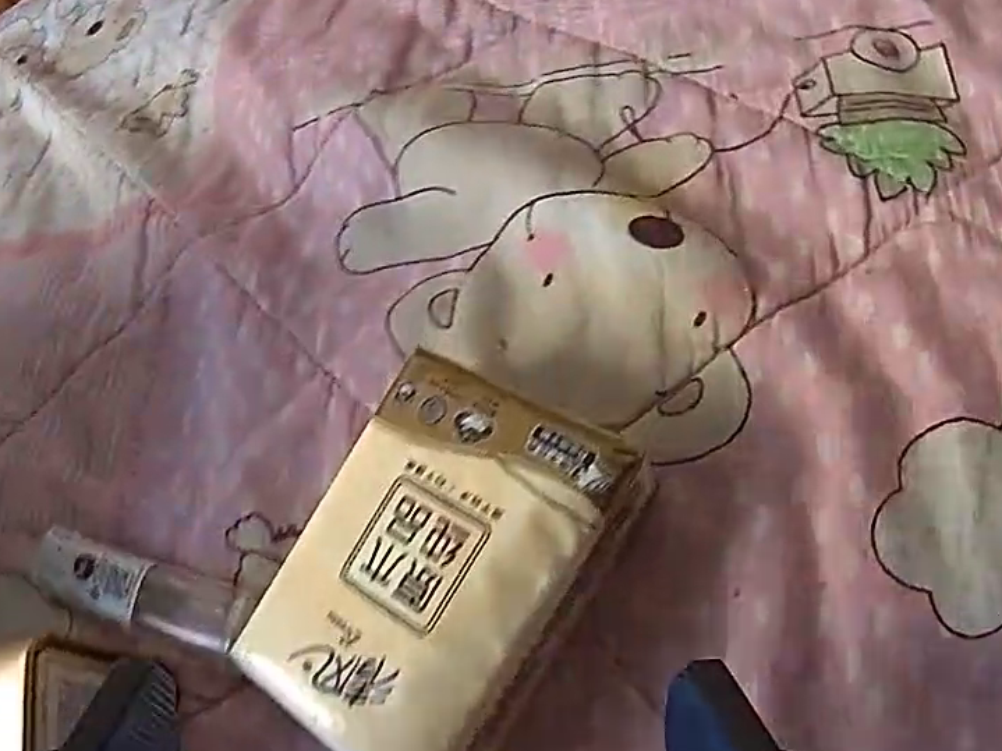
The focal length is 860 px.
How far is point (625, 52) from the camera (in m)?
0.203
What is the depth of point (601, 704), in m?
0.150
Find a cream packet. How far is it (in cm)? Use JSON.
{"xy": [438, 560], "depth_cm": 14.9}
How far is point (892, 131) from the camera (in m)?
0.162
